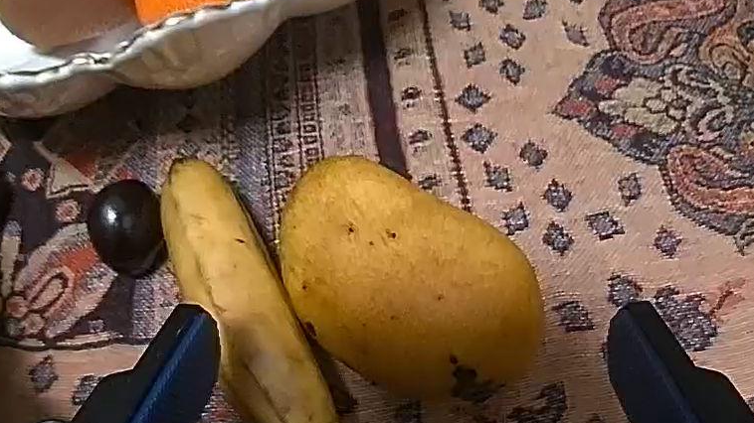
Operator: Drag the banana horizontally toward the nearest side edge of the frame. Which of its sides is at the front, right or left?
a. right b. left
Robot: b.
Operator: If the camera pans steadily, which direction, right or left, keeps the banana in view the longest?
a. left b. right
Robot: a.
